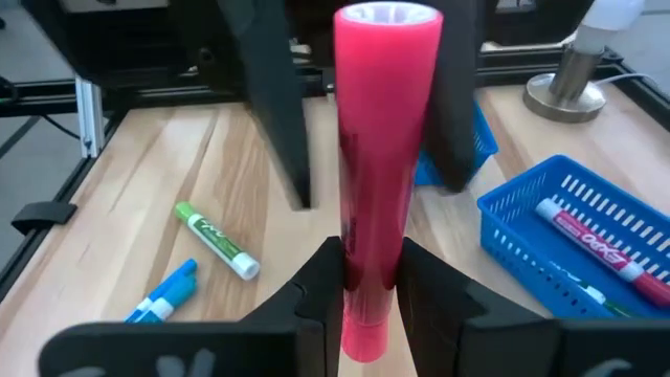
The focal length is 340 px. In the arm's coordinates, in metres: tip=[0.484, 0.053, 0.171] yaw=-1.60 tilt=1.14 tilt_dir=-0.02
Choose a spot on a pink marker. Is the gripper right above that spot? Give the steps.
Pink marker: pixel (379, 157)
Going straight down, the gripper lands at: (369, 248)
Offset right in the image ≈ -0.002 m
Offset up in the image ≈ -0.012 m, ignoring height (the point only appears above the landing spot because of the viewpoint)
Image right, in the arm's axes = (cos(yaw), sin(yaw)) = (cos(-1.60), sin(-1.60)) = (-0.029, -1.000)
Image up, in the arm's axes = (-sin(yaw), cos(yaw)) = (1.000, -0.029)
Move = offset right * image right + offset up * image up = -0.002 * (-0.029, -1.000) + (-0.012) * (1.000, -0.029) = (-0.012, 0.002) m
Target = tip + move = (0.484, 0.053) + (-0.012, 0.002) = (0.472, 0.055) m
Distance to move = sqrt((-0.012)^2 + 0.002^2) = 0.012 m
Lined up (within 0.02 m)? 0.012 < 0.02, so yes
